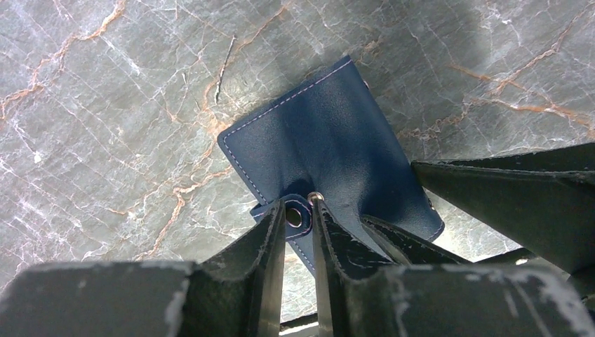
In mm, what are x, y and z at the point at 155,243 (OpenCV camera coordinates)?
(-91, 46, 186)

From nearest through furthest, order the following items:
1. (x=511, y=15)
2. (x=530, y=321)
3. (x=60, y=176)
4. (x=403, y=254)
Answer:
(x=530, y=321) < (x=403, y=254) < (x=511, y=15) < (x=60, y=176)

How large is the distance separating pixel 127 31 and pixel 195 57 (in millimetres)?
34

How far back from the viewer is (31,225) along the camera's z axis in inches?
7.25

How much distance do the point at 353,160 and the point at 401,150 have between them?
0.085ft

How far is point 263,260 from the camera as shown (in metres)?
0.078

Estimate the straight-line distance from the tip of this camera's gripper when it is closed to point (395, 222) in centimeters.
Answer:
5.2

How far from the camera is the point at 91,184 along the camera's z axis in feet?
0.570

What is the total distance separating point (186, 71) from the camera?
0.496ft

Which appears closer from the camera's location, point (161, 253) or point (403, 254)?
point (403, 254)

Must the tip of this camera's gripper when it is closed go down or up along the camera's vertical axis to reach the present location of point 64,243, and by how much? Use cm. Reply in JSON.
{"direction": "down", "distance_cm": 2.8}

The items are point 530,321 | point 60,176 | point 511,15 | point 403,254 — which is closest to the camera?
point 530,321

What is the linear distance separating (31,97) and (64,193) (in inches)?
2.16

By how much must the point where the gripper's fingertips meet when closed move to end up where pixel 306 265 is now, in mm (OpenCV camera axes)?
(5, 34, 16)

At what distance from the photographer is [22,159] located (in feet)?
0.558

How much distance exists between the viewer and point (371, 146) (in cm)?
14.5

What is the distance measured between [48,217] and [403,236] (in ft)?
0.670

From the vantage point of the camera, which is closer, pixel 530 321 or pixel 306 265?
pixel 530 321

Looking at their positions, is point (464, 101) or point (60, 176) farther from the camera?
point (60, 176)

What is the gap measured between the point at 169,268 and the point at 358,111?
0.120 m

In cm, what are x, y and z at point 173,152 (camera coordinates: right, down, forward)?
(-7.1, -0.9, 16.6)

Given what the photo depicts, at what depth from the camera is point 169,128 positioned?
0.161 meters

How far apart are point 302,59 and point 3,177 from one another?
184 millimetres

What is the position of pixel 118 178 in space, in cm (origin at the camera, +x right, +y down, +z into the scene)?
(-10.5, 0.5, 17.2)

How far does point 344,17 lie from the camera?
14.1 centimetres

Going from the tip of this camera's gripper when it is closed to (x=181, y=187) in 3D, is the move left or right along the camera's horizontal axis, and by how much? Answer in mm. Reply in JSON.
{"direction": "left", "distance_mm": 67}

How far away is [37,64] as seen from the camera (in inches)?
5.98
